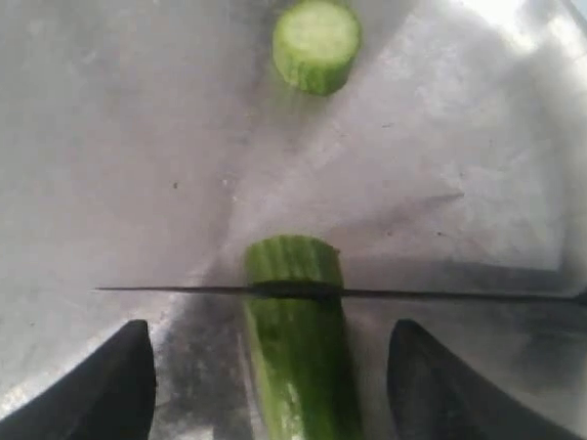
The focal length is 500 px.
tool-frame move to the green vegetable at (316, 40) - right by 1.3 centimeters / up by 7.0 centimeters / forward by 5.6 centimeters
